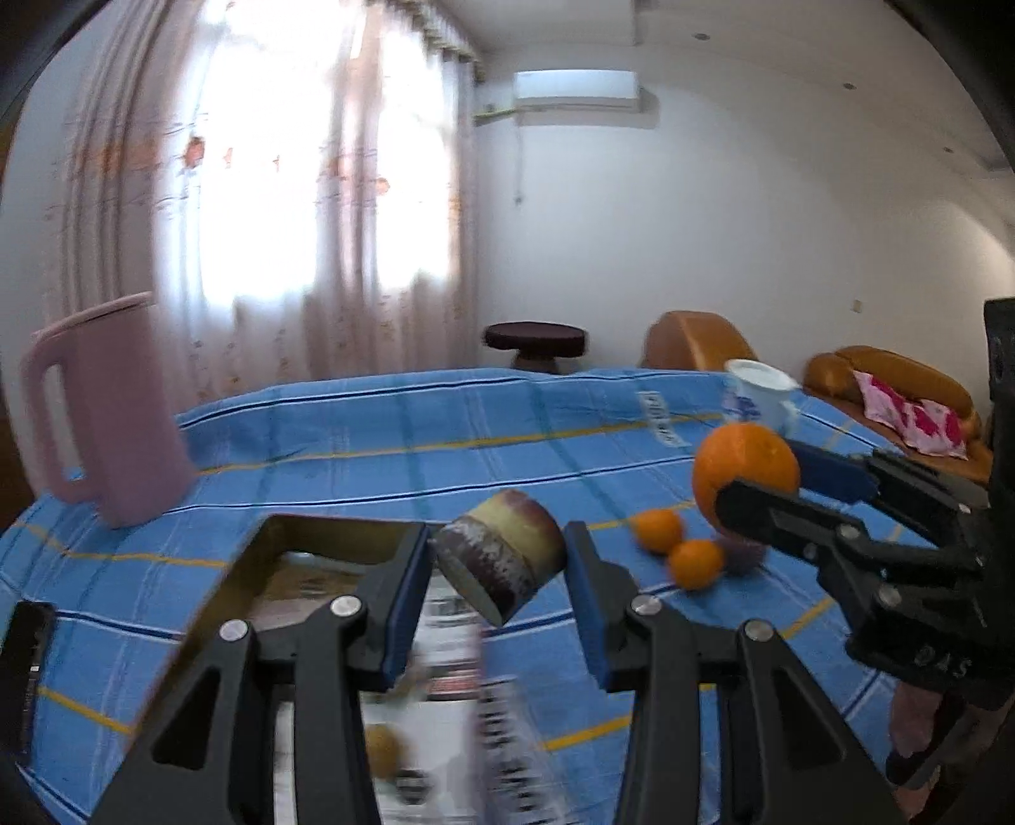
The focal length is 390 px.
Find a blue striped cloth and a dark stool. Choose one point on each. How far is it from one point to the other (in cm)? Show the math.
Blue striped cloth: at (424, 445), depth ≈ 41.6 cm
Dark stool: at (540, 342), depth ≈ 207.4 cm
Offset in the image plane ≈ 60.6 cm
Depth offset = 207.4 − 41.6 = 165.8 cm
Straight-line distance = √(offset in the image plane² + depth offset²) = √(60.6² + 165.8²) = 176.5 cm
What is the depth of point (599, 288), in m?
2.369
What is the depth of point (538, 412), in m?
0.452
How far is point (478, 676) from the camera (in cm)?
17.7
